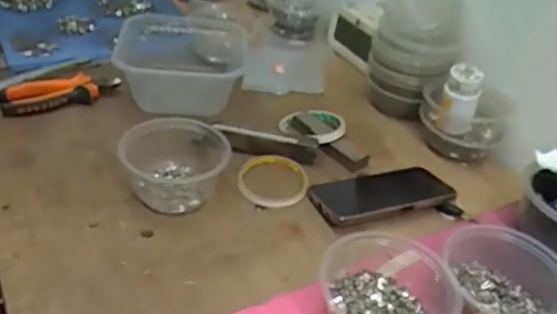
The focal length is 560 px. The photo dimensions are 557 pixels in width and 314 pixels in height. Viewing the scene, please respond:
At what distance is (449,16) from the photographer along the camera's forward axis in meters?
0.73

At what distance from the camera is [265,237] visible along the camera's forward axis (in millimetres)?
576

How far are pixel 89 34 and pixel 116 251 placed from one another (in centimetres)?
43.7

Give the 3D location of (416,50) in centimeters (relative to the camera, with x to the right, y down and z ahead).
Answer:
(18.6, -14.3, 75.9)

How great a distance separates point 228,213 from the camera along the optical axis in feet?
1.97

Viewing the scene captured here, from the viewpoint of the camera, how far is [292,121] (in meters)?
0.74

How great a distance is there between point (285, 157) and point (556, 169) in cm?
29.3

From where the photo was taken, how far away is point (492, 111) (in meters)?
0.71

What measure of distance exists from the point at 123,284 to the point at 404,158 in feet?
1.23

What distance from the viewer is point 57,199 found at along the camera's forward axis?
1.915ft

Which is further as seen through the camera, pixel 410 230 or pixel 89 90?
pixel 89 90

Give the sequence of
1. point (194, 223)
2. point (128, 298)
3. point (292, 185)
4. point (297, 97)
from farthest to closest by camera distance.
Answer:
1. point (297, 97)
2. point (292, 185)
3. point (194, 223)
4. point (128, 298)

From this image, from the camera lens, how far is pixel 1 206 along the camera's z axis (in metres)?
0.57

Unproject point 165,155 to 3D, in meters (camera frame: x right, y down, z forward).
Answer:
(-0.126, -0.002, 0.626)

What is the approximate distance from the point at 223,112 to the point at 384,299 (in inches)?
14.55

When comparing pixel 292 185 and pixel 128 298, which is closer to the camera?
pixel 128 298

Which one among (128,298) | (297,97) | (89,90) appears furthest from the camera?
(297,97)

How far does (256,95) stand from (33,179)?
1.036 feet

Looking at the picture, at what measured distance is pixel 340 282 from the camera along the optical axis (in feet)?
1.63

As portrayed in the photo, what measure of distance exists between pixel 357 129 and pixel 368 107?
7.4cm

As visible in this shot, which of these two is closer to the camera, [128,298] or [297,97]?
[128,298]

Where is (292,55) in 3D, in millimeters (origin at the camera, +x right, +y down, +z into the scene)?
(22, -163, 901)

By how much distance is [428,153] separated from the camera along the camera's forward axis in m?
0.74
